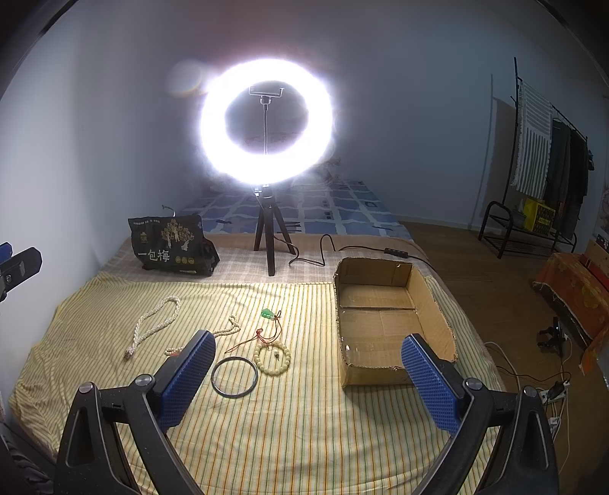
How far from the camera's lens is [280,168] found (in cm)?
46.5

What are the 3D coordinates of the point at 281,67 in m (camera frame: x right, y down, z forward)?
(-0.049, -0.380, 0.330)

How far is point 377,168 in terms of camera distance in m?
1.640

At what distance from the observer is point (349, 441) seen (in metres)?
0.224

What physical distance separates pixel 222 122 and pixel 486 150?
84.64 inches

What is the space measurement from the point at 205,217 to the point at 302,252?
515 millimetres

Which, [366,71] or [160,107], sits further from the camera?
[366,71]

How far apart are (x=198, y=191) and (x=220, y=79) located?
3.196 ft

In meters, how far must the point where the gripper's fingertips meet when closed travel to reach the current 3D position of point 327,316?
0.298

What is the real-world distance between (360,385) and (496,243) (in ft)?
6.658

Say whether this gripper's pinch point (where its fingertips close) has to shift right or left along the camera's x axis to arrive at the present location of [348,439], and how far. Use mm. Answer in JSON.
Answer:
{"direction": "right", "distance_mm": 50}

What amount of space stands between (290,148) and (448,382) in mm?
477

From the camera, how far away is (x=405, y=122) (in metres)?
1.421

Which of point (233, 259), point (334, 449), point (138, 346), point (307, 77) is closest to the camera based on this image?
point (334, 449)

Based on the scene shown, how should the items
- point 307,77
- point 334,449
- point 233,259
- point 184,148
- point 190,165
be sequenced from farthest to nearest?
point 190,165 → point 184,148 → point 233,259 → point 307,77 → point 334,449

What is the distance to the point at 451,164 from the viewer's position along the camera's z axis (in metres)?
1.547

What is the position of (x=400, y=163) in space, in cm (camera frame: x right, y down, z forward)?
(73.7, -78.8, 160.5)

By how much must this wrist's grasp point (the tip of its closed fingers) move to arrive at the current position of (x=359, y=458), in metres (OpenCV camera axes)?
(0.061, 0.194, 0.073)

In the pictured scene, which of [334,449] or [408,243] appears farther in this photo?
[408,243]

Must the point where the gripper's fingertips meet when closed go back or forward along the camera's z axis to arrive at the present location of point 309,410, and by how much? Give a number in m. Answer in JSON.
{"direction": "forward", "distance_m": 0.136}

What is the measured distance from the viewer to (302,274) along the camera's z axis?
1.767 ft

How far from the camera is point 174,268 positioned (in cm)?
50.6

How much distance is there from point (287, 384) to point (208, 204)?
39.09 inches

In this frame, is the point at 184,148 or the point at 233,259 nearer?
the point at 233,259

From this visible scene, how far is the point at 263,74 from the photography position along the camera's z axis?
1.116 ft

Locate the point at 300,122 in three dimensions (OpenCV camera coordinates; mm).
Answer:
(-13, -285, 406)

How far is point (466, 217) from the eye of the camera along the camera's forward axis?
5.847 ft
